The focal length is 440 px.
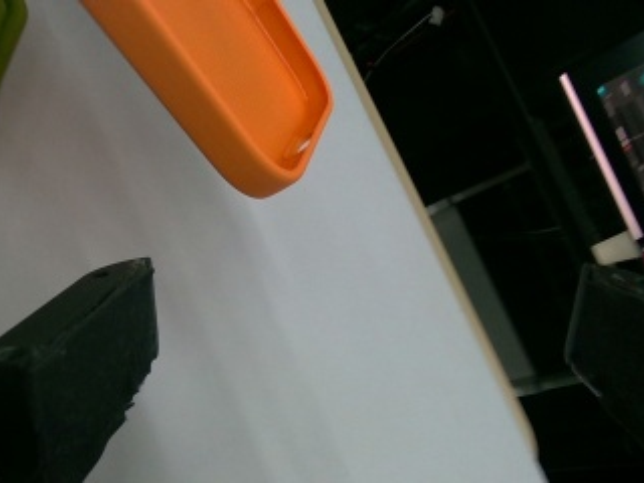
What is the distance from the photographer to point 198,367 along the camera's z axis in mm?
161

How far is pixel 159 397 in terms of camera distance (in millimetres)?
145

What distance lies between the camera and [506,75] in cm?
101.7

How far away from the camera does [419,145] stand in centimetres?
154.2

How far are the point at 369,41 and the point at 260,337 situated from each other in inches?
58.74

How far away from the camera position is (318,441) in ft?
0.64

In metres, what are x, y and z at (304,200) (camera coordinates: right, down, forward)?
(-0.010, -0.025, 0.266)

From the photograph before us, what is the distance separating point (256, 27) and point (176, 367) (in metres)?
0.12

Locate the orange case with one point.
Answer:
(224, 83)

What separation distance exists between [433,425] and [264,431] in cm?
14.6

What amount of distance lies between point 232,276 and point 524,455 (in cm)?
32.7

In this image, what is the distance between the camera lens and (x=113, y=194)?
0.532ft

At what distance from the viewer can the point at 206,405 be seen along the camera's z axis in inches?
6.22

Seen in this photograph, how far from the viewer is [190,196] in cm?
19.2

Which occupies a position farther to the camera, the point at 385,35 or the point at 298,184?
the point at 385,35

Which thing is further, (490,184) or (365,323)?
(490,184)

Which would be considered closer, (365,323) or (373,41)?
(365,323)

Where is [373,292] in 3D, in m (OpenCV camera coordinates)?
(0.034, 0.034, 0.288)
